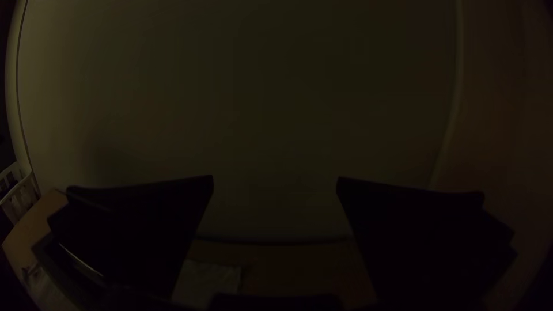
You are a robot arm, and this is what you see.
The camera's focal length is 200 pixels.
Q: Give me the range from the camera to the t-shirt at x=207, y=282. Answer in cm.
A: 31.3 centimetres.
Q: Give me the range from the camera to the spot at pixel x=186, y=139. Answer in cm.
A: 37.1 centimetres.
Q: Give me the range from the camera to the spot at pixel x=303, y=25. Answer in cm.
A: 31.4 centimetres.
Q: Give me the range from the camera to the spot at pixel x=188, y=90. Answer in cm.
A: 33.9 centimetres.
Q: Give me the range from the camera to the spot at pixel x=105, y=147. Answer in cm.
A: 36.7 centimetres.
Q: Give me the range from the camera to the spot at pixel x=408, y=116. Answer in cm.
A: 38.3 centimetres.
